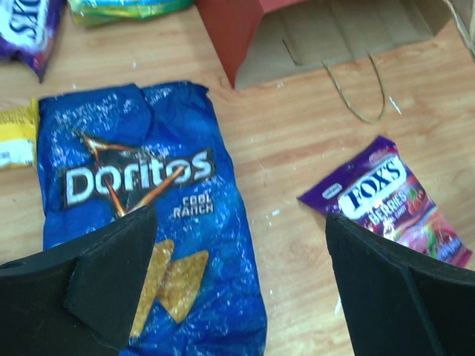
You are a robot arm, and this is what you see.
Prompt: In this photo, would you say the purple packet at pixel x=30, y=21 is down or up from the bag at pixel x=122, y=148?
Response: up

Prompt: What horizontal direction, left or right, takes the purple packet at pixel x=30, y=21 to the bag at pixel x=122, y=148 in this picture?
Response: right

Prompt: Is the gripper to the right or left of the green packet at pixel x=90, y=12 in the image?
Response: right

Prompt: is the bag at pixel x=122, y=148 down or up from the green packet at pixel x=90, y=12 in the photo? one word answer
Response: down

Prompt: To widen the gripper's gap from the yellow wrapper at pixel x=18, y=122, is a move to the left or to the right needed?
Response: right

Prompt: To get the purple packet at pixel x=30, y=21 to the yellow wrapper, which way does it have to go in the frame: down or up?
Response: down

